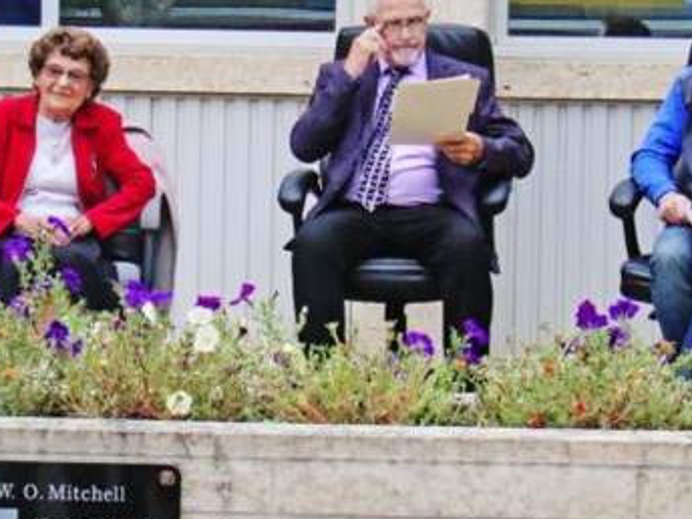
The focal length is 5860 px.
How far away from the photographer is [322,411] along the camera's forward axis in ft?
37.7

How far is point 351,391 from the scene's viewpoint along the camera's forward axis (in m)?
11.5

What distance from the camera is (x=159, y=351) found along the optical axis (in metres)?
11.6

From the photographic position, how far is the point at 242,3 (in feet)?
71.9

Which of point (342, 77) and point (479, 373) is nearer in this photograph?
point (479, 373)

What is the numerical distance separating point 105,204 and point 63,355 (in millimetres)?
5457

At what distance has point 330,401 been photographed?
37.7 feet

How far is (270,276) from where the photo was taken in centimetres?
2159

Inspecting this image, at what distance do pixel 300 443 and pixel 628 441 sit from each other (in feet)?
2.03

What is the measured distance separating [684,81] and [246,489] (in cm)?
725

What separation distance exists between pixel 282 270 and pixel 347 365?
32.8 ft

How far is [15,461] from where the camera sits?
11.1m

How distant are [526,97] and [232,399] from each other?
9773 mm

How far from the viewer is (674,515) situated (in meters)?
11.0

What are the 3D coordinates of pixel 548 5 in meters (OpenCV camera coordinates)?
(0.76, -0.95, 21.92)

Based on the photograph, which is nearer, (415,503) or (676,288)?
(415,503)

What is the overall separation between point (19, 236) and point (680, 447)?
6.16 meters

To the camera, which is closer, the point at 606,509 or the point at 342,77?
the point at 606,509

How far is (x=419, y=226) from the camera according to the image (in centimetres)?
1770

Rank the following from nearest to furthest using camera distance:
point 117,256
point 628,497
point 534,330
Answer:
point 628,497 → point 117,256 → point 534,330

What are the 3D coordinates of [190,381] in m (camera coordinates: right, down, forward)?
(-0.31, 0.24, 11.54)

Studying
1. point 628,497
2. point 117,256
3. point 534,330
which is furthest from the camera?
point 534,330

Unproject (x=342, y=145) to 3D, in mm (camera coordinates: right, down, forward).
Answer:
(-9, -347, 17874)
